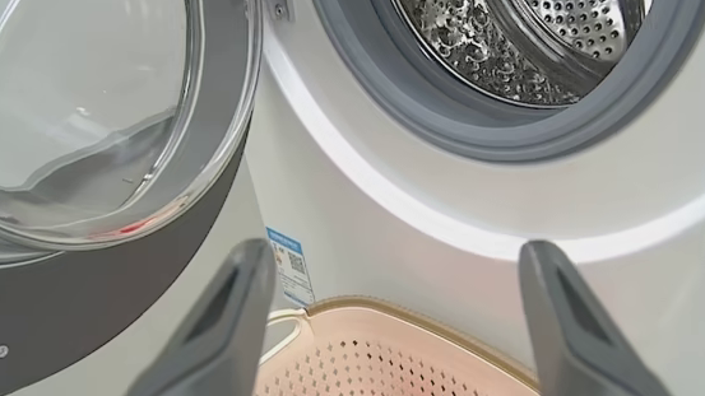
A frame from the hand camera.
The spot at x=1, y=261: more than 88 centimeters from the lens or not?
No.
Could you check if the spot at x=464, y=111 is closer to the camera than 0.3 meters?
No.
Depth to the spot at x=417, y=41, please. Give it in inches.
20.2 inches.
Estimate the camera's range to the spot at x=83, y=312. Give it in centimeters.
41.3 centimeters.
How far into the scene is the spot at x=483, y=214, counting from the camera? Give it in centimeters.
50.7 centimeters.
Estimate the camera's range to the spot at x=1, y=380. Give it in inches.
14.7 inches.
